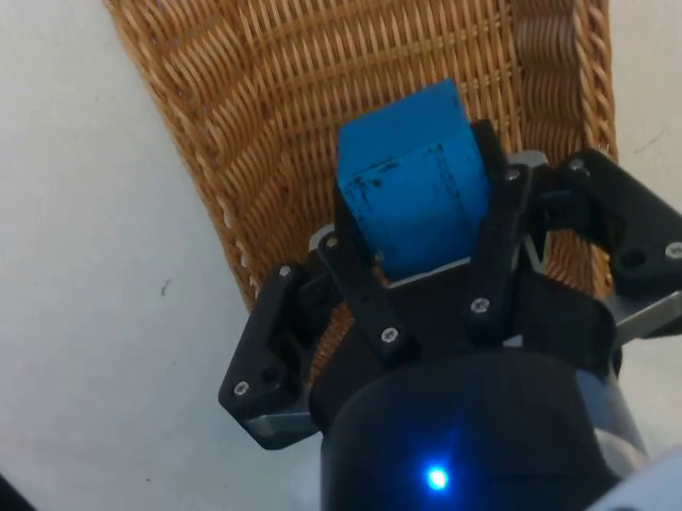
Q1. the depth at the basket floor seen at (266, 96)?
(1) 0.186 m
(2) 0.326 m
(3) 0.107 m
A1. 2

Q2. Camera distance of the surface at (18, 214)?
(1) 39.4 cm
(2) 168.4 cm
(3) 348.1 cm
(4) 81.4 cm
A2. 1

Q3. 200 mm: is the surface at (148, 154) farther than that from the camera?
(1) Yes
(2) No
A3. 1

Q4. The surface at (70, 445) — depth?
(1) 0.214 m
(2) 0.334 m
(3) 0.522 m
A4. 3

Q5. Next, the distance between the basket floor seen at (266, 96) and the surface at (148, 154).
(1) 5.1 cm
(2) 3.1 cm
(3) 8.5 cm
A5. 3

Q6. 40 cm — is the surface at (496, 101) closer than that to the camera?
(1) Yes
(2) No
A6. 1

